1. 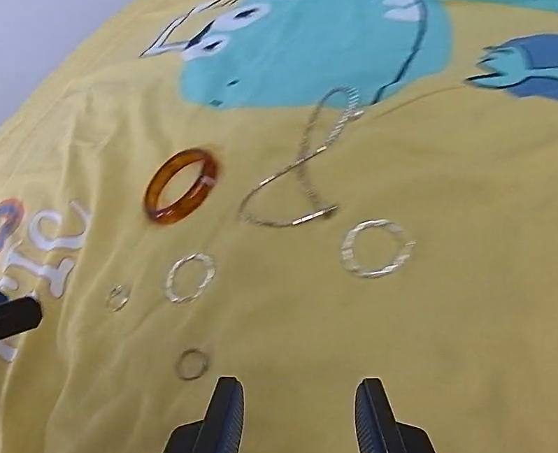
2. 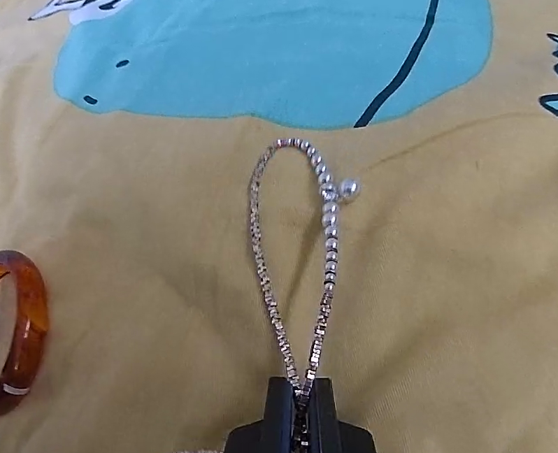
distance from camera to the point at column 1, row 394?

14.4 cm.

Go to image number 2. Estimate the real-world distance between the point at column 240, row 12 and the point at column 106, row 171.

13.8 cm.

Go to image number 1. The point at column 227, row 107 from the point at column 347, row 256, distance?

22.1 cm.

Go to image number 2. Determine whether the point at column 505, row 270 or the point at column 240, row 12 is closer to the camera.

The point at column 505, row 270.

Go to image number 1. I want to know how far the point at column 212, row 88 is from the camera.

44.8 cm.

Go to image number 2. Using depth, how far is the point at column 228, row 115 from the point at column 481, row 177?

11.3 cm.

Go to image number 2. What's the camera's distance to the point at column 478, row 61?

18.3 cm.

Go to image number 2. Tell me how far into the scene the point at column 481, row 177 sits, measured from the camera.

14.6 cm.

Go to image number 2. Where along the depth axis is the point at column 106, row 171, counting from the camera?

19.6 cm.

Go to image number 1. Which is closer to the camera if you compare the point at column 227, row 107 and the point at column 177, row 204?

The point at column 177, row 204.

